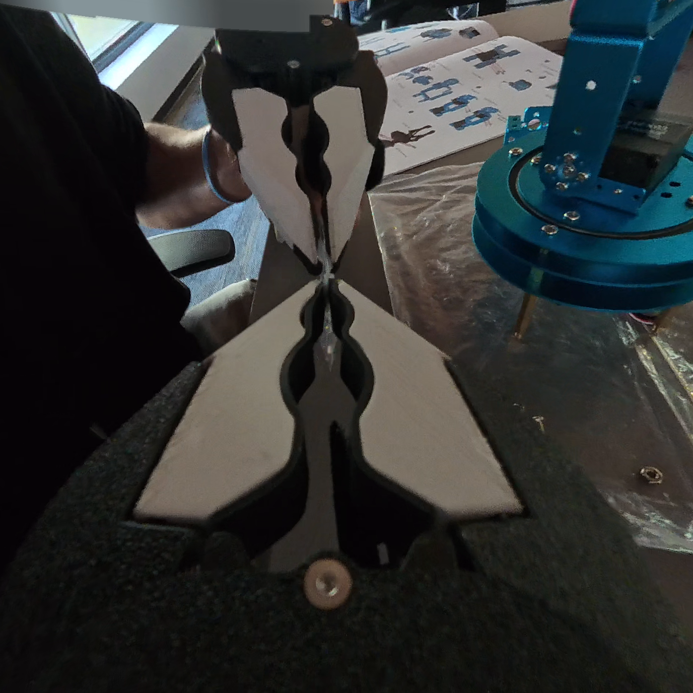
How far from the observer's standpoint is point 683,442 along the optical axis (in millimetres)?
193

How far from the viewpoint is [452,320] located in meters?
0.254

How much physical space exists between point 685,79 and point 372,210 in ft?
1.134

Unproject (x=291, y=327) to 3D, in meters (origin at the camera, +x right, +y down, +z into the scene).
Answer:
(-0.015, -0.005, 0.107)

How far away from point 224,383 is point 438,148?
370 mm

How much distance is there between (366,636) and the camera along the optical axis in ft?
0.160

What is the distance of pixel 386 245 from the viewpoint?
306 millimetres

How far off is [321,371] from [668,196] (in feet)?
0.628

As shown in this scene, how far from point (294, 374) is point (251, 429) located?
0.023 metres

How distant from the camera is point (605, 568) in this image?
0.060m

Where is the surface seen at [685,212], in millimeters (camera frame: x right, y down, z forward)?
(145, -58, 177)

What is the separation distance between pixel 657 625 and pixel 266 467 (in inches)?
2.26

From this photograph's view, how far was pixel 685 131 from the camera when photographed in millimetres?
170

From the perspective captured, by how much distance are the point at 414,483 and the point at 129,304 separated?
293mm

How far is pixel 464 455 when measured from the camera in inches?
2.95

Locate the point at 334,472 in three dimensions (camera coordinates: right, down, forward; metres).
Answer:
(-0.007, 0.062, 0.207)

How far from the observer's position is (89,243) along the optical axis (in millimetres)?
255

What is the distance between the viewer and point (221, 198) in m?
0.354
